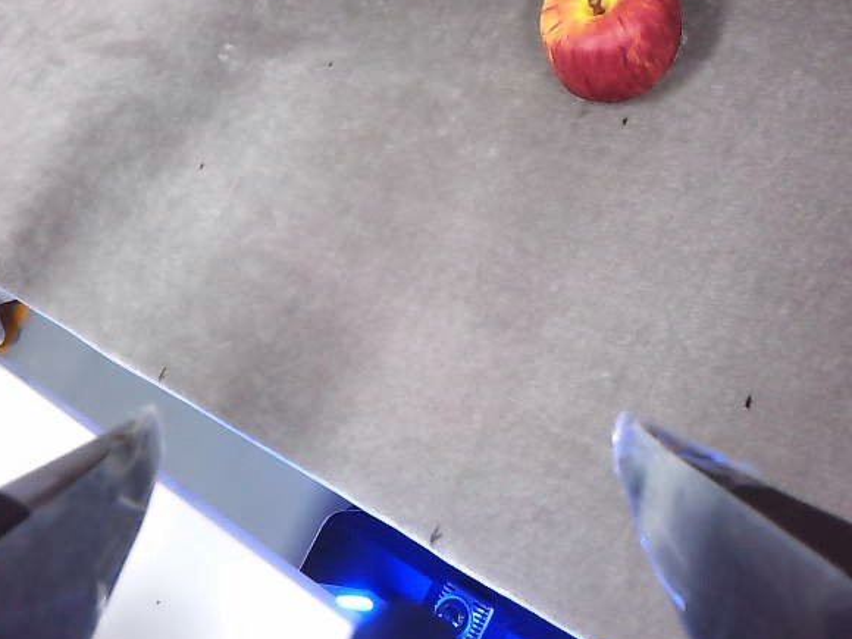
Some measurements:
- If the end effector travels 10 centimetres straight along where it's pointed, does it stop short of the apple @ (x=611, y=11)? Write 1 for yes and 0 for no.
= 1
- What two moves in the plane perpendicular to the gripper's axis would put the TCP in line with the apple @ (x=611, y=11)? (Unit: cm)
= right by 10.8, up by 8.8
